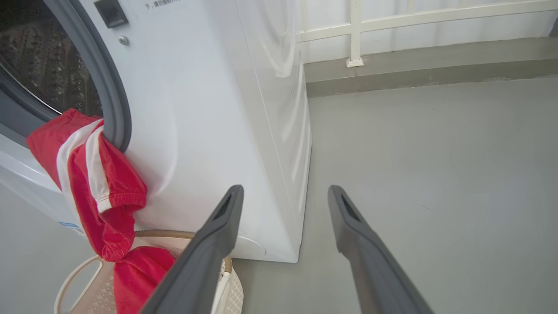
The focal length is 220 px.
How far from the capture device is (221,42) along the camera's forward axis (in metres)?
0.168

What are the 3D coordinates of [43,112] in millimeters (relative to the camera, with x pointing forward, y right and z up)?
(368, -429, 77)

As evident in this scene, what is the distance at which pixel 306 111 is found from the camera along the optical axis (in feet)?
2.061

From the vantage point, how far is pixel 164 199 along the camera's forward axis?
0.344 m

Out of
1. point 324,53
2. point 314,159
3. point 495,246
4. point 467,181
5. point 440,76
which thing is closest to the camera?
point 495,246

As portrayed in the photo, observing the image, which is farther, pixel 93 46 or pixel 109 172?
pixel 109 172

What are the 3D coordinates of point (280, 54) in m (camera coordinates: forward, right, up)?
(0.333, 0.003, 0.158)

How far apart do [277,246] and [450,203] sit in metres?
0.417

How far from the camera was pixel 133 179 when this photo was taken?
1.028 feet

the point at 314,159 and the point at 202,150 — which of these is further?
the point at 314,159

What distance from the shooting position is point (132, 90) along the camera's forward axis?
0.761ft

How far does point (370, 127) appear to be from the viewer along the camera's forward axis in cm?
76.1

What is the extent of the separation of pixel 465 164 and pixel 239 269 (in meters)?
0.637

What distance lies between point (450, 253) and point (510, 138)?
44.6 centimetres

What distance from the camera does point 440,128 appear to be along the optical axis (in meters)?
0.681

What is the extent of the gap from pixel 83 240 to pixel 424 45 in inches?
63.11

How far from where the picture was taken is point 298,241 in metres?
0.447

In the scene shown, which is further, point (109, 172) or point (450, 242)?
point (450, 242)

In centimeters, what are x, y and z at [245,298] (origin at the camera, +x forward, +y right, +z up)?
(42.8, -6.8, -29.1)

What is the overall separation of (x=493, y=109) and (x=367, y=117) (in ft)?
1.331

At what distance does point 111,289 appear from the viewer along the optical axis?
40.6 centimetres

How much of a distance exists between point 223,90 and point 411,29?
1202mm

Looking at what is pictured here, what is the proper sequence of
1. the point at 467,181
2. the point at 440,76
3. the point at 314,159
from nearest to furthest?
1. the point at 467,181
2. the point at 314,159
3. the point at 440,76
